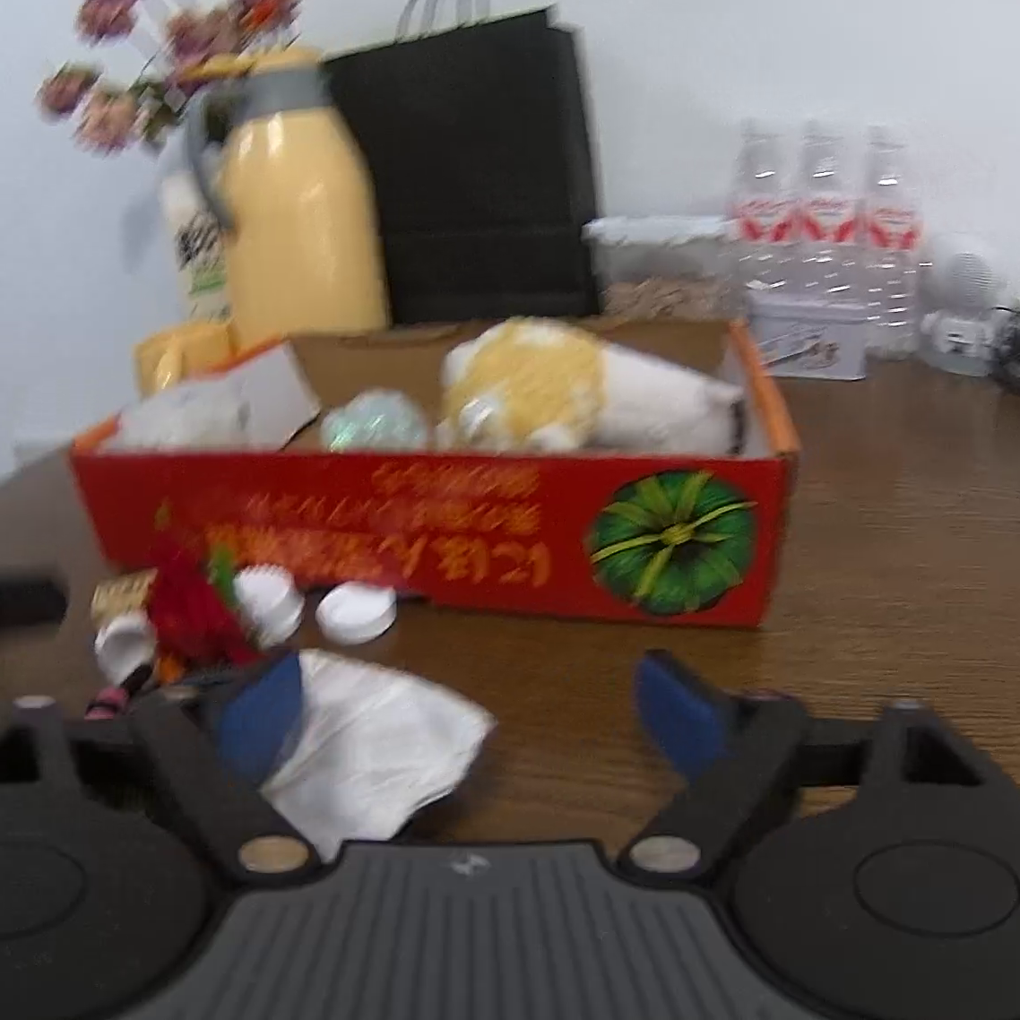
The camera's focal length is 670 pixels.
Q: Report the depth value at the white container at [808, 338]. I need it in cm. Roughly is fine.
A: 49 cm
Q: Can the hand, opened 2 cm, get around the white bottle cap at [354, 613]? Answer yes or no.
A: No
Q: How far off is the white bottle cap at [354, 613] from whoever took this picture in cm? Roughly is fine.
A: 26 cm
